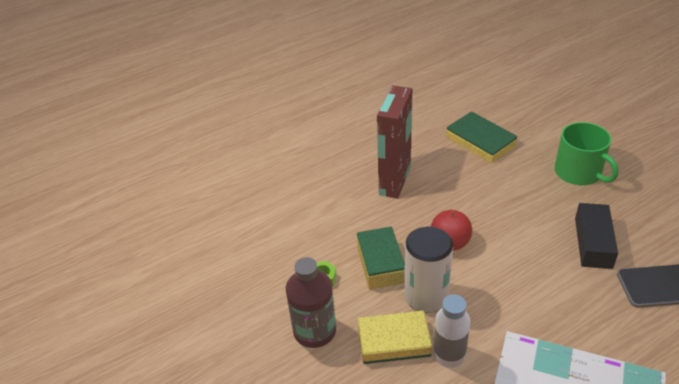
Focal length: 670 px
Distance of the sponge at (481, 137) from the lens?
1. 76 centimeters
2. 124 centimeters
2.
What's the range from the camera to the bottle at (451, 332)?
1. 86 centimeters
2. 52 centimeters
1.
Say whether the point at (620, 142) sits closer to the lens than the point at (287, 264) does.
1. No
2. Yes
1.
